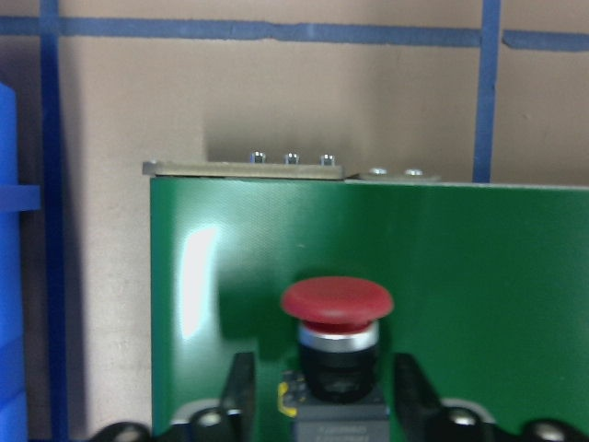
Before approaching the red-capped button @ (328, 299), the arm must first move 1 millimetre to the left and 31 millimetres up.
